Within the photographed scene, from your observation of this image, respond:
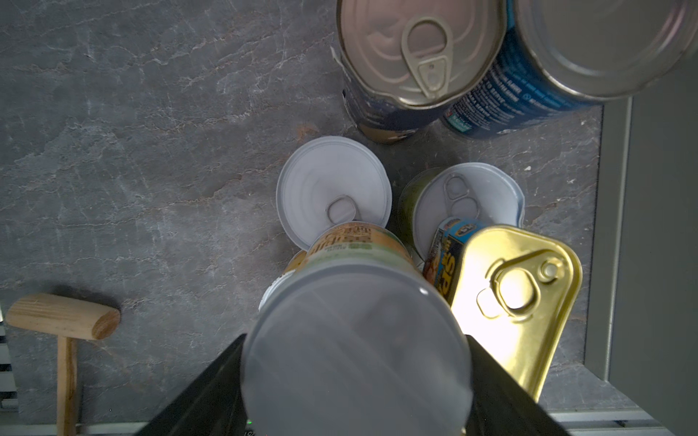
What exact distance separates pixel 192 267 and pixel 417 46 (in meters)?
0.245

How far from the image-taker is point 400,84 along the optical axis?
0.357ft

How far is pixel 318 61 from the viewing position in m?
0.208

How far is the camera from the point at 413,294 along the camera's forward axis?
69 mm

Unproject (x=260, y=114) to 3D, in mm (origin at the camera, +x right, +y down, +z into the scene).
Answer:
(-82, -78, 213)

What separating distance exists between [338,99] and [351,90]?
8.2 centimetres

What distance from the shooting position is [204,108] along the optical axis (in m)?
0.213

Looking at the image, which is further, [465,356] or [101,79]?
[101,79]

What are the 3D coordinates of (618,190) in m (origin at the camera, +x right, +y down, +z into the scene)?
(0.218, -0.015, 0.200)

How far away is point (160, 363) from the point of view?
238mm

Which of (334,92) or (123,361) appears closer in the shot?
(334,92)

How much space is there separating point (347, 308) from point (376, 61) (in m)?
0.097

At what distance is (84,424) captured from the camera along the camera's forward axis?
0.805 ft

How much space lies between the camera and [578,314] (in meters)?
0.229

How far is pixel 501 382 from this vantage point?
66 mm

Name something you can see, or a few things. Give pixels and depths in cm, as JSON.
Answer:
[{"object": "yellow-labelled can", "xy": [353, 302], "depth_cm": 6.9}, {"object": "gold tin", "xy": [517, 298], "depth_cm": 11.3}]

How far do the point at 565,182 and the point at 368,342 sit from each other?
0.243 m
